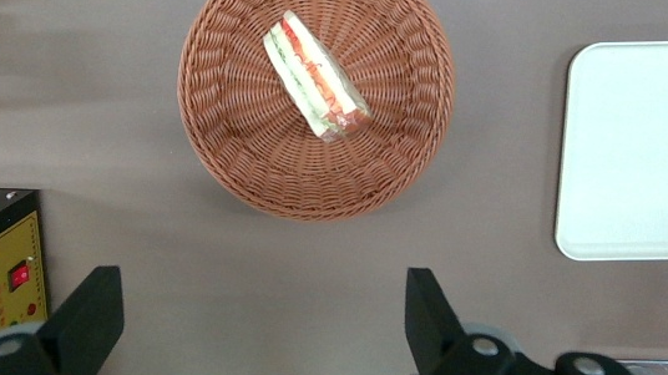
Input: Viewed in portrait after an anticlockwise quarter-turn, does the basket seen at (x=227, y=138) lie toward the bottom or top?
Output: bottom
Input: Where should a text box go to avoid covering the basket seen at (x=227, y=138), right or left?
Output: right
